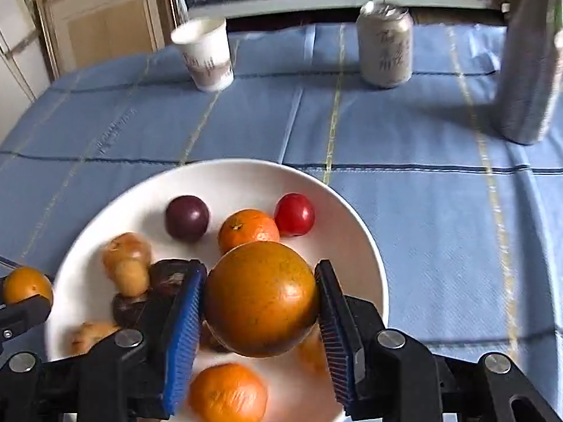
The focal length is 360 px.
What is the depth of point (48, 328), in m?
0.231
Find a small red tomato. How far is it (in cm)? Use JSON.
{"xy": [293, 217], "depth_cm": 26.8}
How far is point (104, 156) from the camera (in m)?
0.425
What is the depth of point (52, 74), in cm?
142.5
